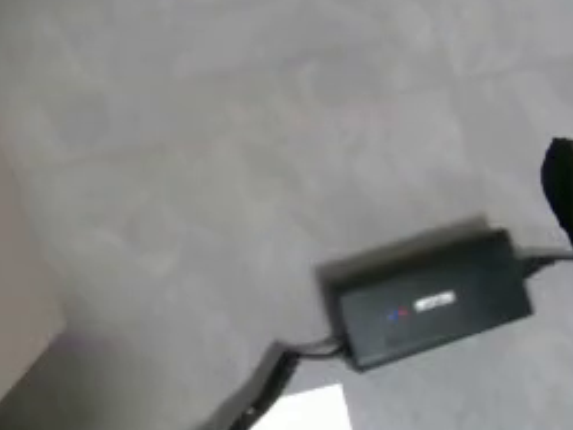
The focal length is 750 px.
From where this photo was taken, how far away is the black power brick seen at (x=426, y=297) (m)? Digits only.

0.796

